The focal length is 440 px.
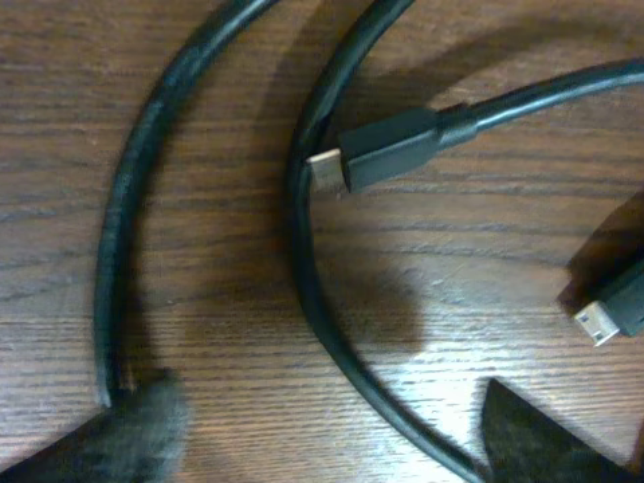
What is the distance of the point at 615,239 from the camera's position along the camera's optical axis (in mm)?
112

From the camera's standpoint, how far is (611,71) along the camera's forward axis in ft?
0.323

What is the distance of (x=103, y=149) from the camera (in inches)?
3.43

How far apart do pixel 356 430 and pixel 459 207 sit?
6.1cm

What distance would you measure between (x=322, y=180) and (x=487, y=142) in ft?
0.132

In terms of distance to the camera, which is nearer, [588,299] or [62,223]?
[62,223]

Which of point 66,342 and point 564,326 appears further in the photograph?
point 564,326

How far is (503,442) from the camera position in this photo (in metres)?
0.084

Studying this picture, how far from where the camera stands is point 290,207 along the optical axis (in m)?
0.094

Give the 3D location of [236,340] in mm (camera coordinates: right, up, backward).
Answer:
(-19, -22, -100)

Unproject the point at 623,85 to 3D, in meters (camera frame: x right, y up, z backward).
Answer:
(0.072, 0.037, -0.101)

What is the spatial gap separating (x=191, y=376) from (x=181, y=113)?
58 millimetres

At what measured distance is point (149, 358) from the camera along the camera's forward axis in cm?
9.7

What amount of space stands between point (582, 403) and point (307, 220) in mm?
97

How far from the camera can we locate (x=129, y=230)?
0.091m

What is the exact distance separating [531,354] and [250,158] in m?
0.089

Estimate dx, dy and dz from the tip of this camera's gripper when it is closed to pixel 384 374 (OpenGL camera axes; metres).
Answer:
(0.013, 0.001, -0.013)

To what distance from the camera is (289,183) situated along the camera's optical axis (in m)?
0.093

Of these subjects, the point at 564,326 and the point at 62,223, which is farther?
the point at 564,326

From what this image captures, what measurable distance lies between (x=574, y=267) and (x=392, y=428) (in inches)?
2.51

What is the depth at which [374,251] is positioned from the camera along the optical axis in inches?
3.98

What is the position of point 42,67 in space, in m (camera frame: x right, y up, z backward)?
(-0.052, 0.033, -0.083)

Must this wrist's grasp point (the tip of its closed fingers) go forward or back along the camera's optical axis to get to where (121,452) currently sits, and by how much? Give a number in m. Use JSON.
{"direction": "back", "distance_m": 0.024}

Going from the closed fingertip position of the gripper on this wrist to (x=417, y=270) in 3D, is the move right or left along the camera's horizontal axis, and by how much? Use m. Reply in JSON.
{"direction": "right", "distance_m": 0.021}

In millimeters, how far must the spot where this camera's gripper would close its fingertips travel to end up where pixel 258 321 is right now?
23
